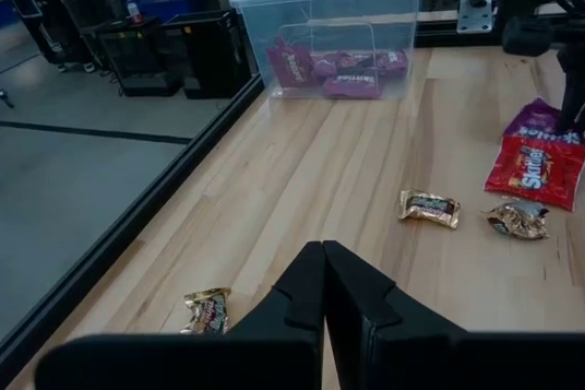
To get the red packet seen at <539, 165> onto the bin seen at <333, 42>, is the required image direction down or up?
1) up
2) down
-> 1)
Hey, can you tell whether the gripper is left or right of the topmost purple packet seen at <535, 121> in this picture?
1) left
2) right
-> 1)
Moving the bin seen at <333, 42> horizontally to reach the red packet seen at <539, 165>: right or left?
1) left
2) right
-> 2)
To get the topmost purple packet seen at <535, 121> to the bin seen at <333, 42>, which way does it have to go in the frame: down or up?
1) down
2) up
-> 2)
